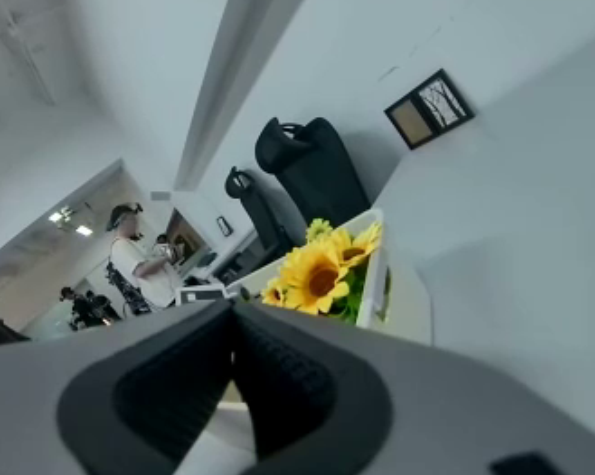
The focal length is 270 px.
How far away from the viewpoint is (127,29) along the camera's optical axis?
940 millimetres

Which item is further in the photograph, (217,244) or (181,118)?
(217,244)

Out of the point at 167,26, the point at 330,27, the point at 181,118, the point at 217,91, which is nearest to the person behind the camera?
the point at 330,27

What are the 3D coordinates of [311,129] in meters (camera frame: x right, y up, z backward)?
(0.055, 0.348, -0.847)

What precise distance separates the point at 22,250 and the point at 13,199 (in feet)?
9.892

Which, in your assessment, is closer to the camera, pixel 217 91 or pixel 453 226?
pixel 453 226

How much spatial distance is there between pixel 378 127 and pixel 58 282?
5646mm

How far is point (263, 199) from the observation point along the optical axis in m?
1.361

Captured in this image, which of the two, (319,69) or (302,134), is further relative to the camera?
(302,134)

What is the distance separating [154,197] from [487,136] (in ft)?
8.749

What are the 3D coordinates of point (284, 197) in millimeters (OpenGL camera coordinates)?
(-67, 217, -1506)

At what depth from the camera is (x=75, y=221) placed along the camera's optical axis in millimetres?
4008

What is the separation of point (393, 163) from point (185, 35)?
0.904 metres

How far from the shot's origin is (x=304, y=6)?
627 mm

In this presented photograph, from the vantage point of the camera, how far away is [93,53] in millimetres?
1357

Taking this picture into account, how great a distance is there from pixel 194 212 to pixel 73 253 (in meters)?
3.423

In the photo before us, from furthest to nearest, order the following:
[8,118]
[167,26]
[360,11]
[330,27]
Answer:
1. [8,118]
2. [167,26]
3. [330,27]
4. [360,11]

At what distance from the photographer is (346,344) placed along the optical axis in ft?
0.280

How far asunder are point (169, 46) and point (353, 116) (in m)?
0.828

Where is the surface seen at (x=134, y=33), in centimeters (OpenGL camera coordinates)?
(-77.1, 97.6, -92.9)

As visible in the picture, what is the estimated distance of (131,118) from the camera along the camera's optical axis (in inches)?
70.88

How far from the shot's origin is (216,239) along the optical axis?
2.690 m

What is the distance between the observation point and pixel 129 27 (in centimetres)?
91.8
